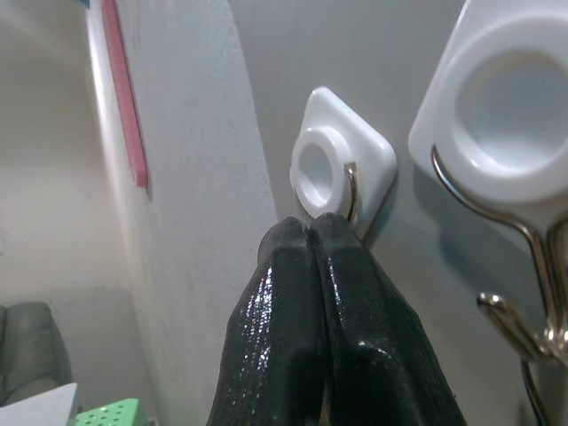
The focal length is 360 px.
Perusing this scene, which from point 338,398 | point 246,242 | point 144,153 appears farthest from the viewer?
point 144,153

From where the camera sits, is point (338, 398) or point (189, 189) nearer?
point (338, 398)

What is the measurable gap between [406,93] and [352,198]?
31 mm

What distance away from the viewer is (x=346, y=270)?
6.9 centimetres

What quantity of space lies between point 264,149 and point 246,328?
4.26 inches

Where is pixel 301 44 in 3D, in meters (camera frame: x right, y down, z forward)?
(0.005, -0.053, 0.117)

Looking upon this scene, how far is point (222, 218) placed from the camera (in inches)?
9.00

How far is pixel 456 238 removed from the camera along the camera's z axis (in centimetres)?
7.7

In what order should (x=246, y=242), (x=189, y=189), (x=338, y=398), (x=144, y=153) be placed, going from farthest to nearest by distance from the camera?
(x=144, y=153), (x=189, y=189), (x=246, y=242), (x=338, y=398)

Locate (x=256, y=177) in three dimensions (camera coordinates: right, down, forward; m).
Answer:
(-0.014, -0.015, 0.171)

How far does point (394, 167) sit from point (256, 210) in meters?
0.10

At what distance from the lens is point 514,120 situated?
0.06m

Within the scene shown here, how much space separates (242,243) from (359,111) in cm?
12.1

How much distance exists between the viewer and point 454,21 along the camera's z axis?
2.69 inches

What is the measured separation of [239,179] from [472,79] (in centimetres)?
13.9

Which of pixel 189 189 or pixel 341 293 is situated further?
pixel 189 189

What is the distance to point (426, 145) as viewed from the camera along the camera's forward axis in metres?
0.08

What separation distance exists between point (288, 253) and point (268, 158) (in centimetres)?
8.8

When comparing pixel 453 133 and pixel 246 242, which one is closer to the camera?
pixel 453 133

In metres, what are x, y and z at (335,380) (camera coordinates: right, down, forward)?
(0.008, 0.029, 0.060)

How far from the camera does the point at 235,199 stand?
0.20m

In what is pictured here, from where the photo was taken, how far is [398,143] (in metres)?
0.09

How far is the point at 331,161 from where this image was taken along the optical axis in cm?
10.4
